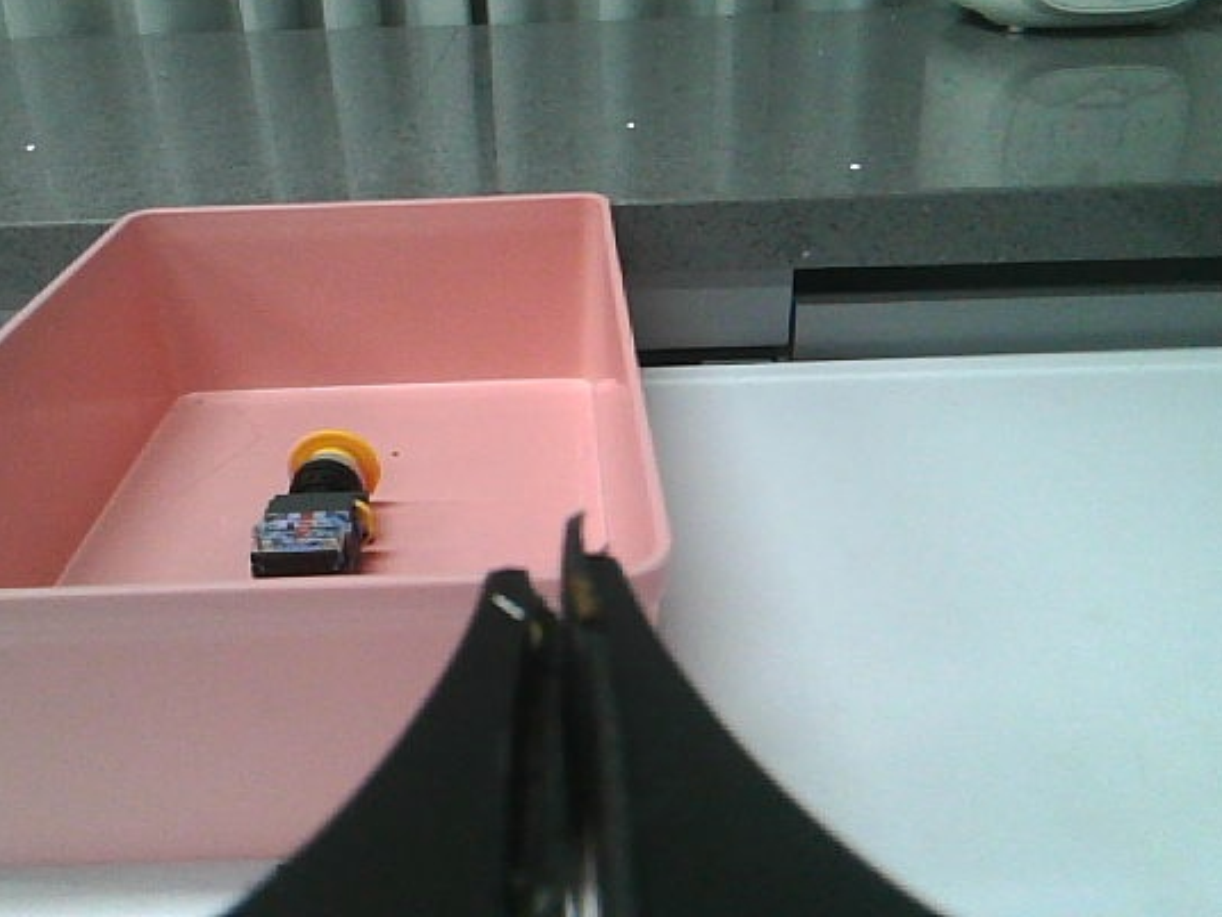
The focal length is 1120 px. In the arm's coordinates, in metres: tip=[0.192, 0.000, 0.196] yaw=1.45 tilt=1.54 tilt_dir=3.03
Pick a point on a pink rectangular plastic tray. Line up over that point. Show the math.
Pink rectangular plastic tray: pixel (153, 701)
Spot straight below the gripper: below the image
Offset right in the image ≈ -0.112 m
Offset up in the image ≈ 0.137 m
Image right, in the arm's axes = (cos(yaw), sin(yaw)) = (cos(1.45), sin(1.45)) = (0.121, 0.993)
Image up, in the arm's axes = (-sin(yaw), cos(yaw)) = (-0.993, 0.121)
Move = offset right × image right + offset up × image up = -0.112 × (0.121, 0.993) + 0.137 × (-0.993, 0.121) = (-0.150, -0.095) m
New position = tip + move = (0.192, 0.000) + (-0.150, -0.095) = (0.042, -0.095) m
Length of the move = √((-0.150)² + (-0.095)²) = 0.178 m
Lined up before the move (within 0.02 m)? 0.178 ≥ 0.02, so no
